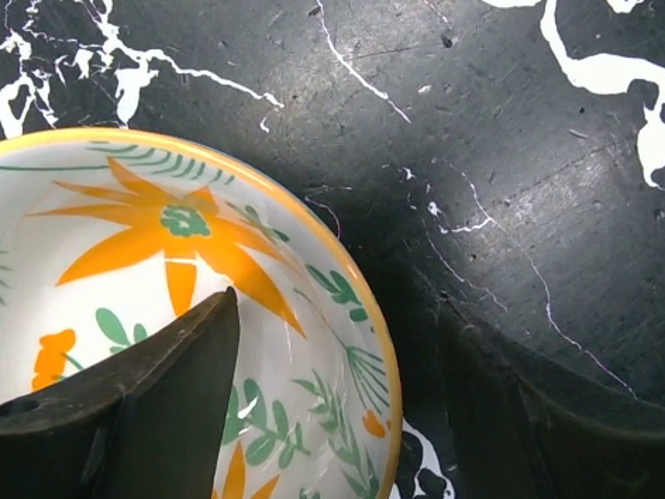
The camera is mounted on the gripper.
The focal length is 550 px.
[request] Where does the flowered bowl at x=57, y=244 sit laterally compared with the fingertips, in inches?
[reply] 2.8 in left.
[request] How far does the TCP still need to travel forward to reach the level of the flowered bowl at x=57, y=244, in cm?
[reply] 0.7 cm.
